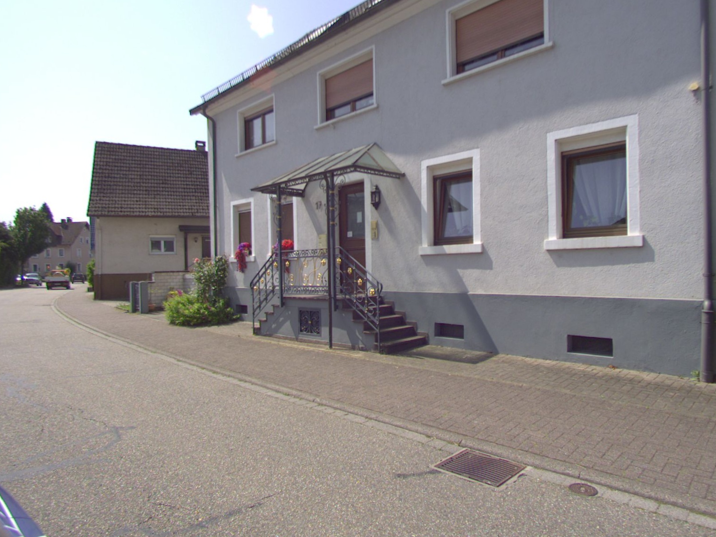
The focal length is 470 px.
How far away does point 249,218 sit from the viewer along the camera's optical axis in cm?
1268

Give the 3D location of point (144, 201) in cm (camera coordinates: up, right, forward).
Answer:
(369, -1207, 2679)

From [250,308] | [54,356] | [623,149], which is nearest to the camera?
[623,149]

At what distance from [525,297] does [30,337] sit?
11514mm

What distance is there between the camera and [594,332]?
20.2ft

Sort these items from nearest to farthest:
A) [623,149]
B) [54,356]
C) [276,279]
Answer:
[623,149]
[54,356]
[276,279]

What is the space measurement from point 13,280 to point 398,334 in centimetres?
7148

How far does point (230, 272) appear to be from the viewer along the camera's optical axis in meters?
13.1

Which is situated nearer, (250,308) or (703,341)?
(703,341)

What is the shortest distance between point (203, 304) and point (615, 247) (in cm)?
994

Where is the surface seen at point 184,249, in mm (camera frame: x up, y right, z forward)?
(1101, -10025, 27390)

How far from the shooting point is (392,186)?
8.76 metres

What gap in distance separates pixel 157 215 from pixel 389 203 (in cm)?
2074

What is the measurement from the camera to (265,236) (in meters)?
11.8

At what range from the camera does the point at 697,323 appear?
530 cm

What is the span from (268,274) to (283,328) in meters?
2.61

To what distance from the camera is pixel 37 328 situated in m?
13.5

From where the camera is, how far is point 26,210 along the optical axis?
2248 inches

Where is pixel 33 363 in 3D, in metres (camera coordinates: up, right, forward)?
(-1.56, -5.49, 8.08)

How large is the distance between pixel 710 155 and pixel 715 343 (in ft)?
6.78

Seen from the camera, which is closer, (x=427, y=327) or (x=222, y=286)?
(x=427, y=327)

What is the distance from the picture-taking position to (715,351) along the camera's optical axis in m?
5.14

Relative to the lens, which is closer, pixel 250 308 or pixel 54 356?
pixel 54 356
